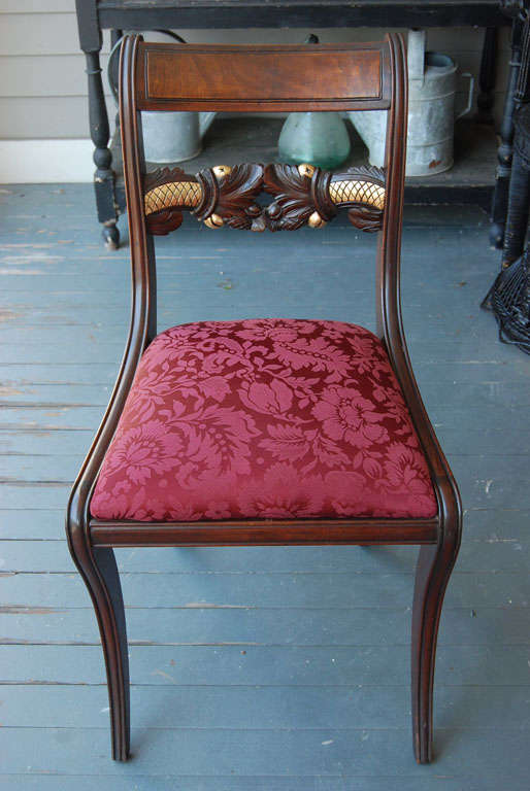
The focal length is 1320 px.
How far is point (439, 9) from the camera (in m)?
2.723
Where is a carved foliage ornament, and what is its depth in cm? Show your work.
Location: (272, 179)
Opposite edges: (144, 198), (384, 196)
Size in the image = sqrt((384 - 144)**2 + (198 - 196)**2) = 240 px
True size ~ 34.0 cm
Depth = focal length * true size / size in the image = 1320 * 34.0 / 240 = 187.0 cm
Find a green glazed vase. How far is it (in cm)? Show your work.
Location: (313, 139)
Opposite edges: (279, 137), (349, 141)
Size in the image = sqrt((349 - 279)**2 + (141 - 137)**2) = 70 px
True size ~ 16.0 cm
Depth = focal length * true size / size in the image = 1320 * 16.0 / 70 = 301.7 cm
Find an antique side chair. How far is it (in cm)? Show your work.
Location: (262, 379)
Opposite edges: (123, 760), (262, 49)
Size in the image = sqrt((262 - 123)**2 + (760 - 49)**2) = 724 px
True size ~ 96.7 cm
Depth = focal length * true size / size in the image = 1320 * 96.7 / 724 = 176.3 cm
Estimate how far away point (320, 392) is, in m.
1.751
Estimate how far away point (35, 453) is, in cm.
237.4
